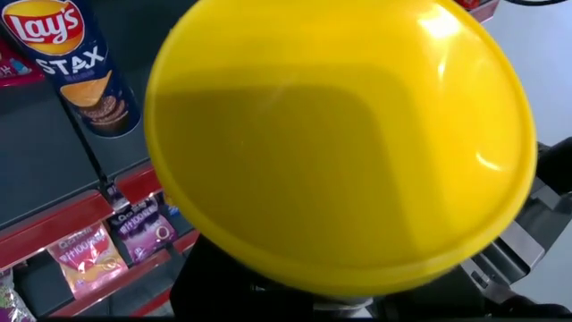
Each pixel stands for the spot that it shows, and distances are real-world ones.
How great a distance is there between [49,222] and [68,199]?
0.099 feet

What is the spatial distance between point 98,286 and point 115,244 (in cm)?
9.4

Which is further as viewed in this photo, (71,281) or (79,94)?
(71,281)

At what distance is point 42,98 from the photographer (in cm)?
36.9

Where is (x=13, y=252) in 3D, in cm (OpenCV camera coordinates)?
(-29.5, 9.5, 31.1)

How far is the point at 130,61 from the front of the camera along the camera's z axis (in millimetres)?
410

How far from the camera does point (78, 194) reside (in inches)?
12.81

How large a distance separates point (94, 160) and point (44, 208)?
70 mm

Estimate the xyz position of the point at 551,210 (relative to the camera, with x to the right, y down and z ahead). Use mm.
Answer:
(475, 85, 533)

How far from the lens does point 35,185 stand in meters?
0.323

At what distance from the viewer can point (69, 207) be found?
320 millimetres

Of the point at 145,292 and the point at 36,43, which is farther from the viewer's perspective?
the point at 145,292

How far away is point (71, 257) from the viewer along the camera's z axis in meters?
0.636

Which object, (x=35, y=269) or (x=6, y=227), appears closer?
(x=6, y=227)

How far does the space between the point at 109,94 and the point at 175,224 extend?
1.576ft

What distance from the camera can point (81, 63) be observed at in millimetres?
257

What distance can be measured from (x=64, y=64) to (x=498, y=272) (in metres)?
0.622

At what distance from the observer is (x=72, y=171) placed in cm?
33.6

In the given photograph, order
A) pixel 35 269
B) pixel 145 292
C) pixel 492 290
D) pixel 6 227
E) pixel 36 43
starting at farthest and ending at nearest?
pixel 145 292 → pixel 35 269 → pixel 492 290 → pixel 6 227 → pixel 36 43

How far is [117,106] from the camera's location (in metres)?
0.320

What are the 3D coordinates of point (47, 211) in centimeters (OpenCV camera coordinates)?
(-26.0, 5.2, 31.2)

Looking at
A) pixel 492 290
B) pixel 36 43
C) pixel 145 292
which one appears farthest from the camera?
pixel 145 292

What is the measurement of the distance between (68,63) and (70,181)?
144 millimetres
